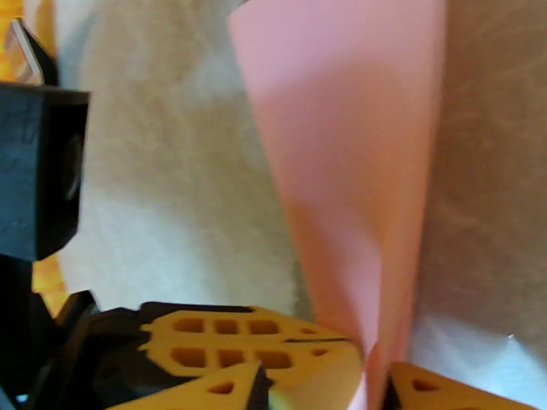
side offset from the fingertips to the paper at <340, 50> = right 0.2 inches
jaw tips to the paper at <340, 50> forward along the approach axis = 2.3 inches
